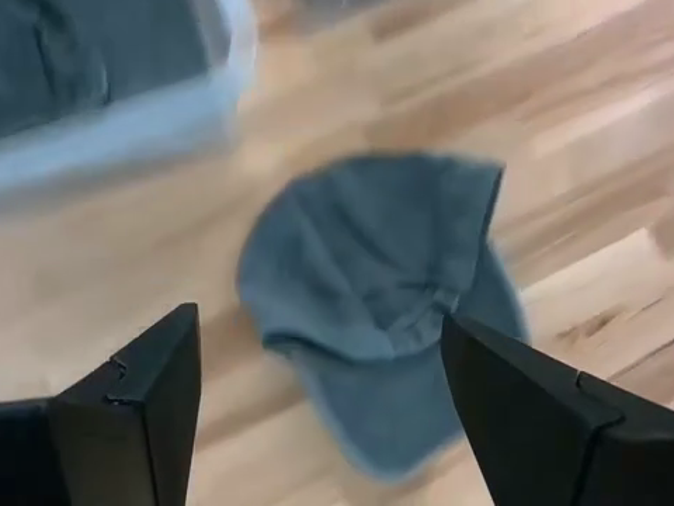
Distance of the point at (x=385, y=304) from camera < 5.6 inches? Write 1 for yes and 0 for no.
0
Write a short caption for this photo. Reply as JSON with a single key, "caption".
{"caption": "A folded blue-grey cloth item on a wooden surface, seen between two black gripper fingers"}
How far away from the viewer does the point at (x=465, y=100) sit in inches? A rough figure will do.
15
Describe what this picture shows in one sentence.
A blurry view from above shows a crumpled blue-grey fabric item lying on a light wooden surface, with black gripper fingers at the bottom corners and part of a pale, see-through container holding dark fabric at the top left.
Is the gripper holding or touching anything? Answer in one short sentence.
The gripper is open and does not appear to be holding anything.
